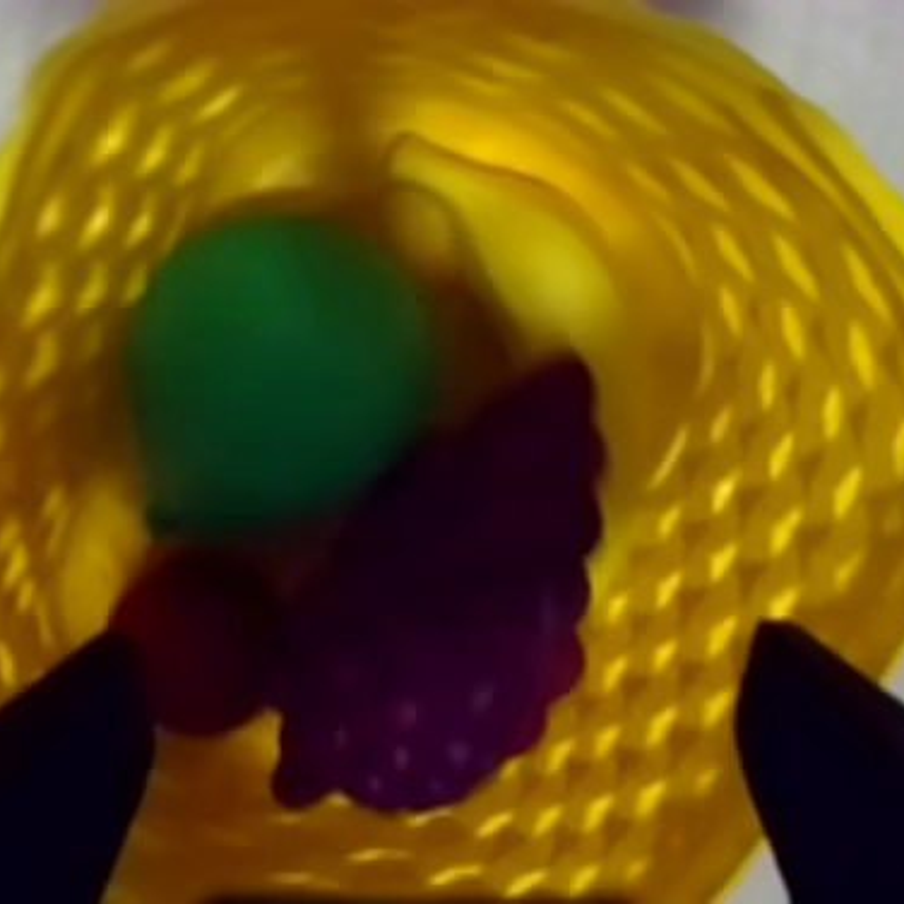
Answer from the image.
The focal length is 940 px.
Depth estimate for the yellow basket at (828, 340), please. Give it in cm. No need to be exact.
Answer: About 19 centimetres.
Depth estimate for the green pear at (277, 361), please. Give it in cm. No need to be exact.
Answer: About 17 centimetres.
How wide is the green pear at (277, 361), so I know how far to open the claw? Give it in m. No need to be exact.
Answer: Just about 0.06 metres.
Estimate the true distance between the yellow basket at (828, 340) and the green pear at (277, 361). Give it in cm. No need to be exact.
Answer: It's about 11 centimetres.
